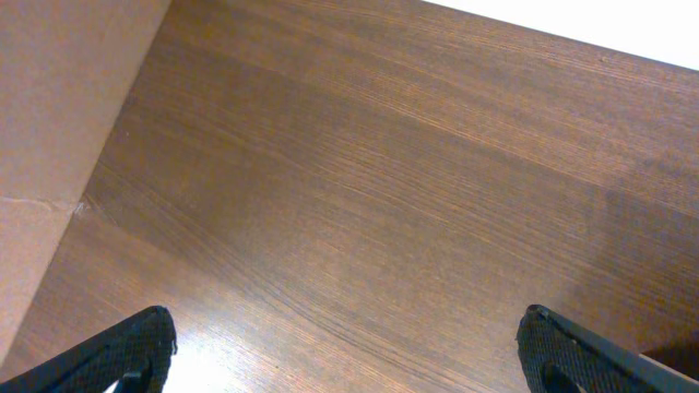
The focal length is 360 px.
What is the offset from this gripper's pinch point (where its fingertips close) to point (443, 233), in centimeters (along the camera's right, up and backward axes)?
(10.6, -0.6, -30.3)

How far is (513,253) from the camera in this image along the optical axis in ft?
1.25

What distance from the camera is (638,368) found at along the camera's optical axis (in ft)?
0.20

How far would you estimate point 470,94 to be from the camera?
413 mm

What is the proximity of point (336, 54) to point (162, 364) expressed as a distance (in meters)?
0.43

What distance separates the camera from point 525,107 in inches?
15.68

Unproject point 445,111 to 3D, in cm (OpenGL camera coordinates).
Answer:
(11.1, 10.1, -41.7)

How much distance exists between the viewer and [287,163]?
44.8cm

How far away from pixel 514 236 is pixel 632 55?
0.24 metres

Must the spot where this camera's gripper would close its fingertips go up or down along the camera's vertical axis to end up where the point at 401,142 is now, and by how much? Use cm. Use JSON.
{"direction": "up", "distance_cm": 10.0}

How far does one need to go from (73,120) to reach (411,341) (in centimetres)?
51.3

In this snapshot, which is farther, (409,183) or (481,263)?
(409,183)

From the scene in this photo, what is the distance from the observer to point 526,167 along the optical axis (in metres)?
0.39

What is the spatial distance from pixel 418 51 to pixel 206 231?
351mm

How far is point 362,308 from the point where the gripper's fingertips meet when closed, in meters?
0.32

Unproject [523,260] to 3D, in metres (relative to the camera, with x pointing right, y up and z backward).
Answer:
(0.185, -0.067, -0.377)

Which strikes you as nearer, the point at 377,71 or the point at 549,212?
the point at 549,212

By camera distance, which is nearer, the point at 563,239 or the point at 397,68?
the point at 563,239

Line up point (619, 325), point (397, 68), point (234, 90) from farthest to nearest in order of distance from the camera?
point (234, 90), point (397, 68), point (619, 325)

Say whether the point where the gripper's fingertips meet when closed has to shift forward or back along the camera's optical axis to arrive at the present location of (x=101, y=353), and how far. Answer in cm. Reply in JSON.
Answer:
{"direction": "back", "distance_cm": 2.7}

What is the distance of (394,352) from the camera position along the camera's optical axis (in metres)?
0.39

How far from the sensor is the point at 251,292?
434mm

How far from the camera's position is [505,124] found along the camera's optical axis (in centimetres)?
40.0

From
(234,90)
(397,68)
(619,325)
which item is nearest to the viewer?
(619,325)

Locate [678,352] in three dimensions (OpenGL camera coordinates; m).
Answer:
(0.316, -0.148, -0.338)

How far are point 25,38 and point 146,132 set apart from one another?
0.15 meters

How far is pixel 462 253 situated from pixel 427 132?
5.69 inches
